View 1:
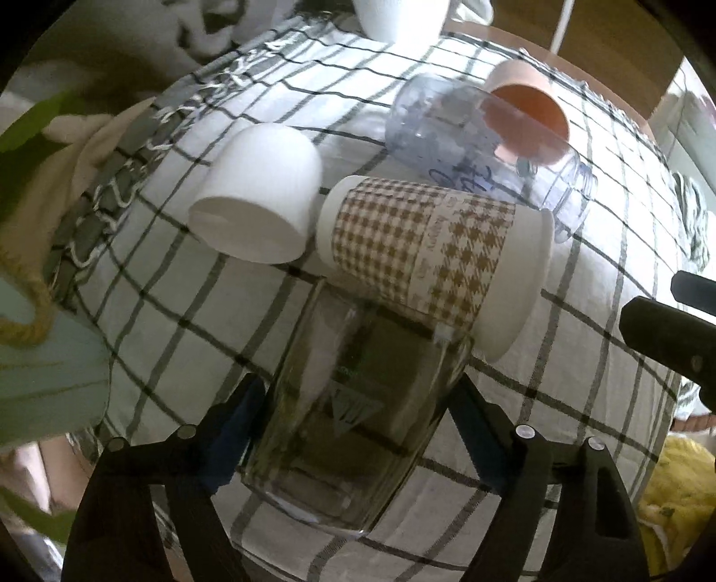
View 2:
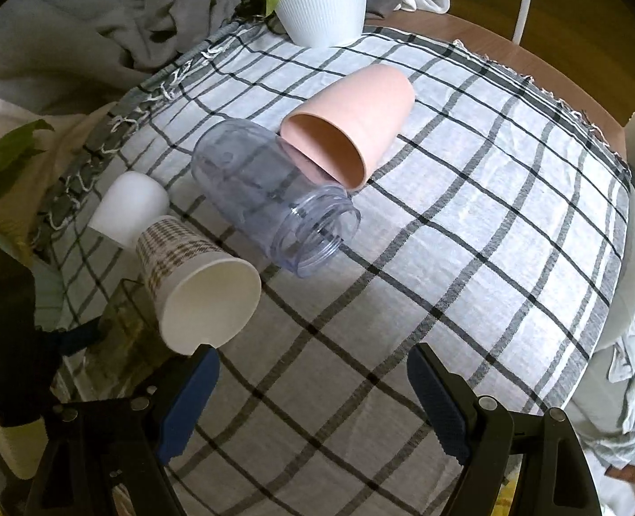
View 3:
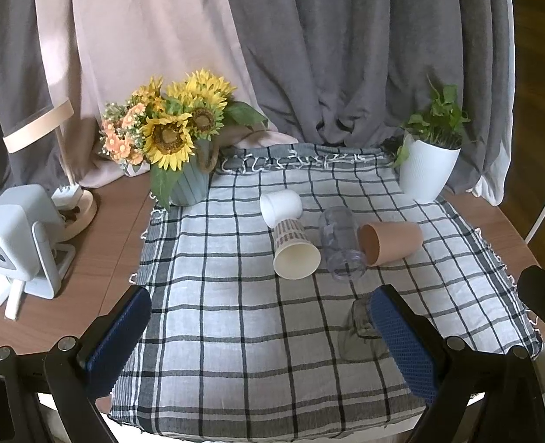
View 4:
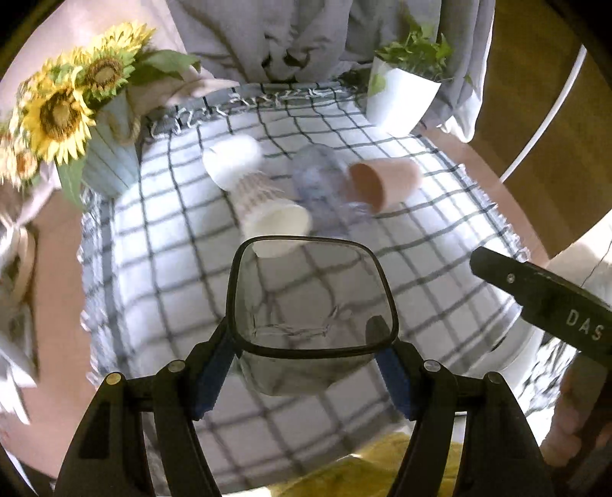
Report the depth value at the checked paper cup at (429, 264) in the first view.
roughly 3.7 in
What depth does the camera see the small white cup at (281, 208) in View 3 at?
roughly 18.8 in
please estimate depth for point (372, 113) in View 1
roughly 7.5 in
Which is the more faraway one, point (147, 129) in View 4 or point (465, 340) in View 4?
point (147, 129) in View 4
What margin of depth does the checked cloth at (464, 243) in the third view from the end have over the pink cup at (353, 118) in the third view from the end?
roughly 1.1 in
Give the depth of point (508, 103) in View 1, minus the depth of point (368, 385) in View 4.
-4.3 in
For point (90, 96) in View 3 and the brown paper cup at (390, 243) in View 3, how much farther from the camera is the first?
roughly 5.1 in
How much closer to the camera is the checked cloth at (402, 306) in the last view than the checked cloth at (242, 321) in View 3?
4.5 in
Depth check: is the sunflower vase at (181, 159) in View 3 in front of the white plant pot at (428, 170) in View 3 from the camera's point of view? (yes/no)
yes
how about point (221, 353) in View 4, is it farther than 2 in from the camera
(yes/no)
yes
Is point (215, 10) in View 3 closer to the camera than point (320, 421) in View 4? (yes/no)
no
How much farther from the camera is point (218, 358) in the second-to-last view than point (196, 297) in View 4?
3.6 in
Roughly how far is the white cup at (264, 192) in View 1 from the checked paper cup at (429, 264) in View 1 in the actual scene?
roughly 3.0 in
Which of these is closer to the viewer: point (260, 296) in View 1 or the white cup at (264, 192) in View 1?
the white cup at (264, 192) in View 1
